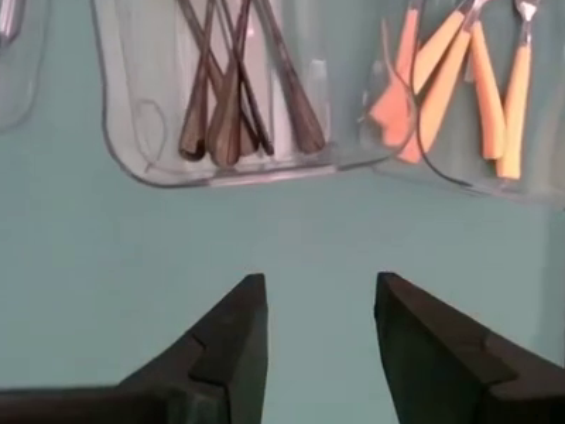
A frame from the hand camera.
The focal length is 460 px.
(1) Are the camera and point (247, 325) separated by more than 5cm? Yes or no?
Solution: Yes.
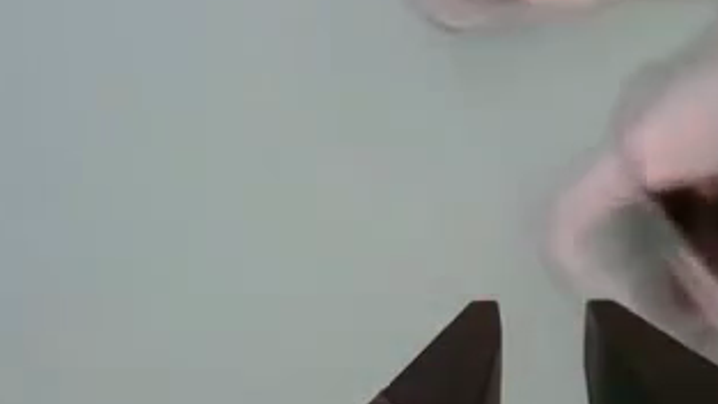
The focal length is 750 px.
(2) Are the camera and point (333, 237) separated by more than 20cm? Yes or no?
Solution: Yes.
